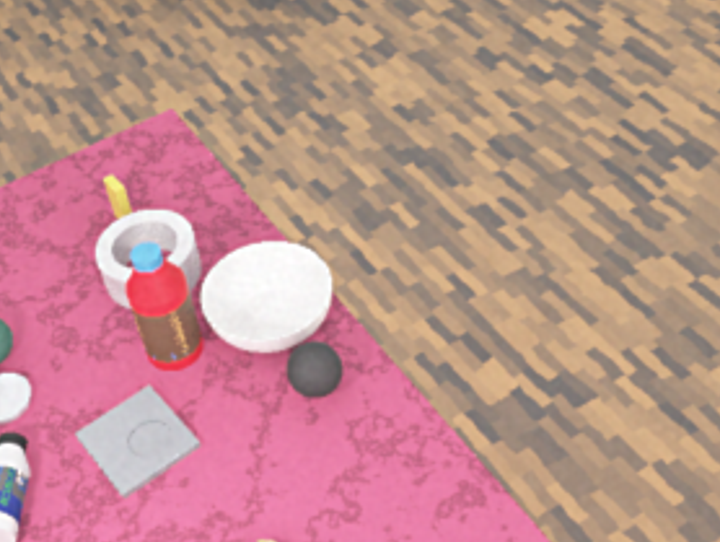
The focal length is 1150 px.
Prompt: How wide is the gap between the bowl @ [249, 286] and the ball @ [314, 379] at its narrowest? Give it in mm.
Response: 10

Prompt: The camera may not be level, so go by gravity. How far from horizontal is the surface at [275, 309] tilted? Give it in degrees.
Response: 0

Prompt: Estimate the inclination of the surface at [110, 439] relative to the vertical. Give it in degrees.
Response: 90

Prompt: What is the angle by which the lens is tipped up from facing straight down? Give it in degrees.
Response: 43

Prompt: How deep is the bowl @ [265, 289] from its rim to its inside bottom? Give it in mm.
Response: 48

